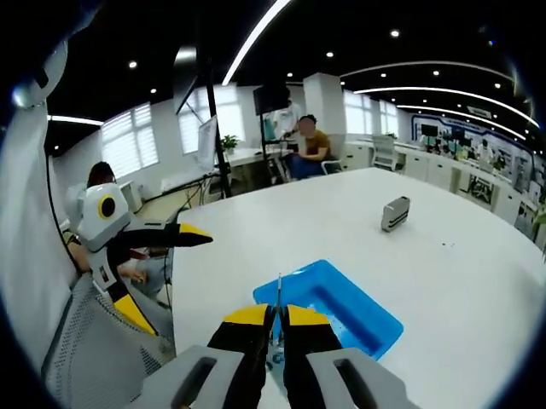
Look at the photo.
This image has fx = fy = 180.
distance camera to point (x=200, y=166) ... 0.88 m.
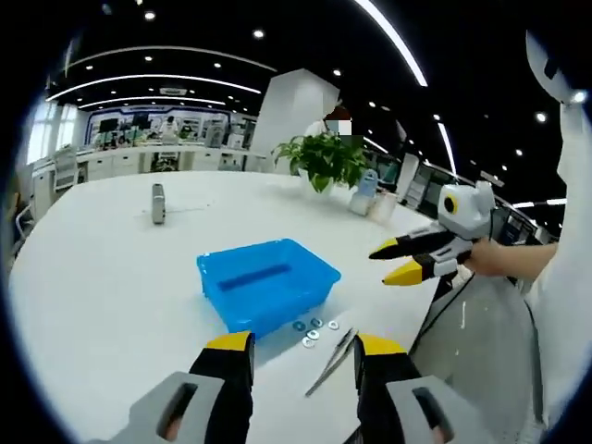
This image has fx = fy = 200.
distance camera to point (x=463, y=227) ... 0.19 m.
